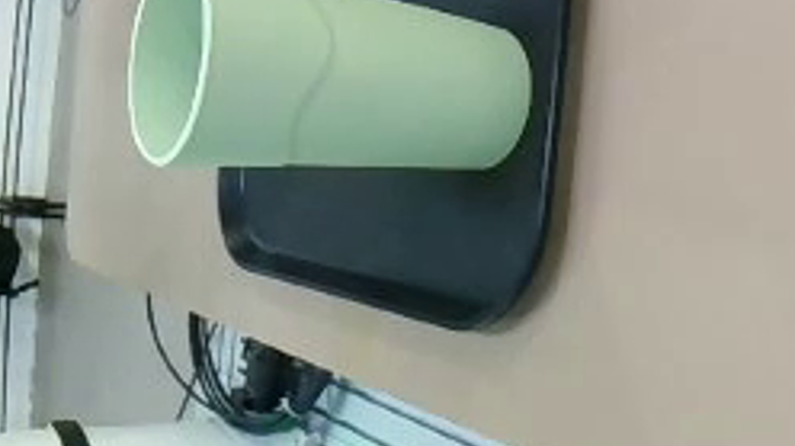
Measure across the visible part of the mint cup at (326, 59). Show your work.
True size ≈ 17.2 cm
Edges: (133, 57), (527, 62)
Size in pixels = √((527 - 133)² + (62 - 57)²) = 394 px
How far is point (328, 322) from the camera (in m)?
0.66
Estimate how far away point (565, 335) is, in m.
0.48
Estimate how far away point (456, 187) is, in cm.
54.8
